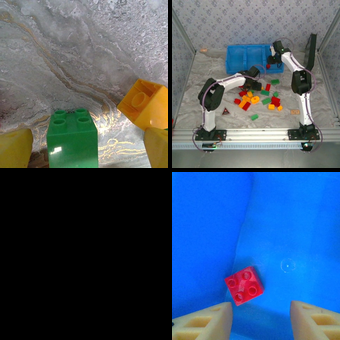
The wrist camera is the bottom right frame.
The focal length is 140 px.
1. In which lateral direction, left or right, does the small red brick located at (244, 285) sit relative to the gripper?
left
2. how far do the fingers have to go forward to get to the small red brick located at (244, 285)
4.7 centimeters
